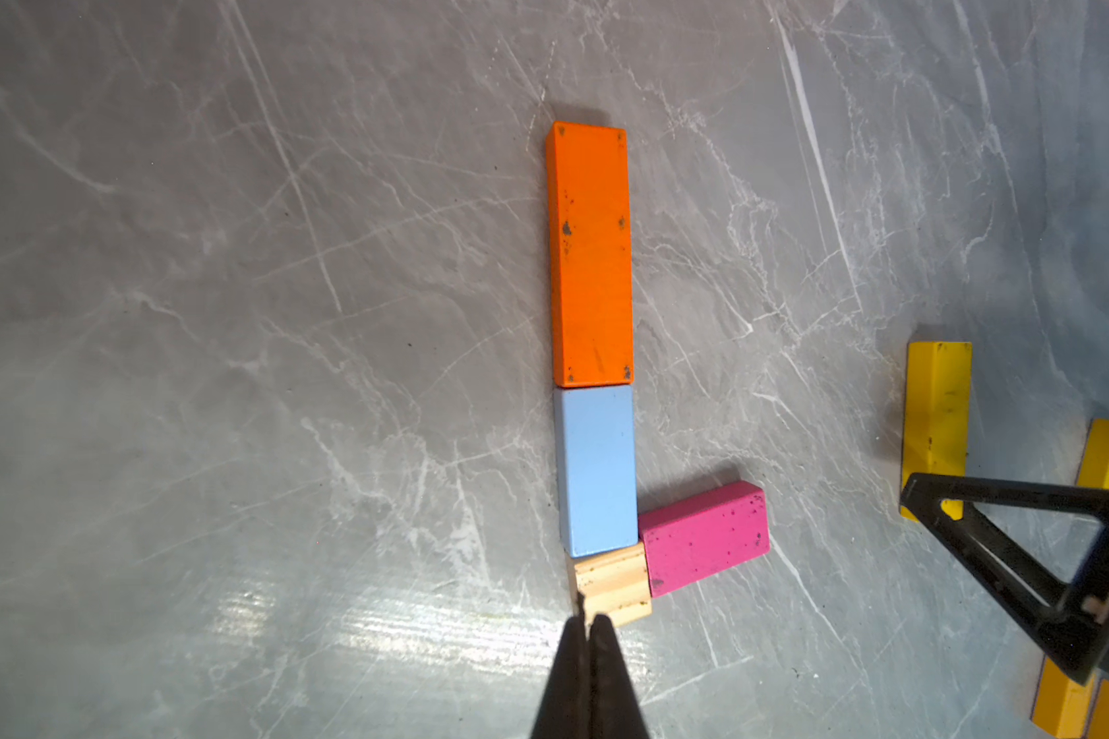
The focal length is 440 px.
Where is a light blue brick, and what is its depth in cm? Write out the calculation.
Position in the image: (598, 472)
Opposite edges: (593, 387), (600, 553)
Apparent size = √((600 - 593)² + (553 - 387)²) = 166 px
True size ≈ 6.0 cm
Depth = focal length · true size / apparent size = 440 · 6.0 / 166 = 15.9 cm
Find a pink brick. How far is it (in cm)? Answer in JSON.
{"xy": [705, 537], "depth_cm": 18.7}
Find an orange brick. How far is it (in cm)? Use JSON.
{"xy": [590, 253], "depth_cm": 16.3}
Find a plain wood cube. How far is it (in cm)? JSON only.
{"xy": [612, 581], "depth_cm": 17.5}
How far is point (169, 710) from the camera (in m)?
0.142
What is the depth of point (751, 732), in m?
0.222
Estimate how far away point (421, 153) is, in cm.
15.5
